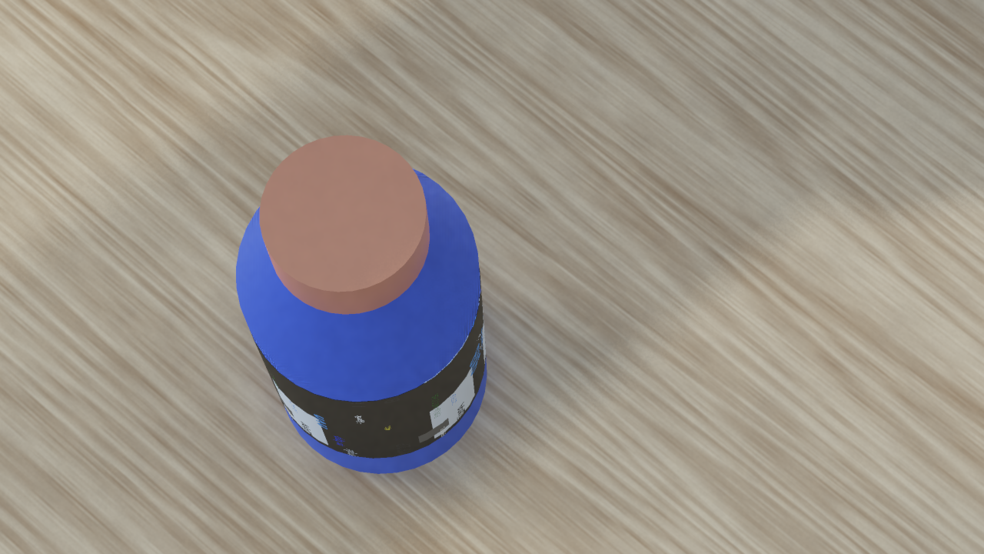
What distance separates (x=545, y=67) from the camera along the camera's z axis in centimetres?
47.9

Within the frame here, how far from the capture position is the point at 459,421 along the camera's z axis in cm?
43.6

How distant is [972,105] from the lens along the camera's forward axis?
47.4 cm

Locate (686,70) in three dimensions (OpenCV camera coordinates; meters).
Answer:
(0.046, -0.049, 0.478)

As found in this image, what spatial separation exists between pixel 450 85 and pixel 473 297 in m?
0.106

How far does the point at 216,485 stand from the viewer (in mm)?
448

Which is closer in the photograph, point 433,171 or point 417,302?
point 417,302

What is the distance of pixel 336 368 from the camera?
0.377 m

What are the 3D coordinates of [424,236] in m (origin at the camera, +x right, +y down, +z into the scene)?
(-0.012, -0.007, 0.360)

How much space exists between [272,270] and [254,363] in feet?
0.291

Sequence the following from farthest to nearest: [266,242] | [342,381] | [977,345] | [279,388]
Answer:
[977,345], [279,388], [342,381], [266,242]

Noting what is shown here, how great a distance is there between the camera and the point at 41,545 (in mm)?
444

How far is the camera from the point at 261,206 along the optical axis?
1.177 ft

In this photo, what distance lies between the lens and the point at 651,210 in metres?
0.467

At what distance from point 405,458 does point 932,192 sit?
0.455ft

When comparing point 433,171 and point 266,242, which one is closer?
point 266,242

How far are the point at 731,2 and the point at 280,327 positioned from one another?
0.164 metres
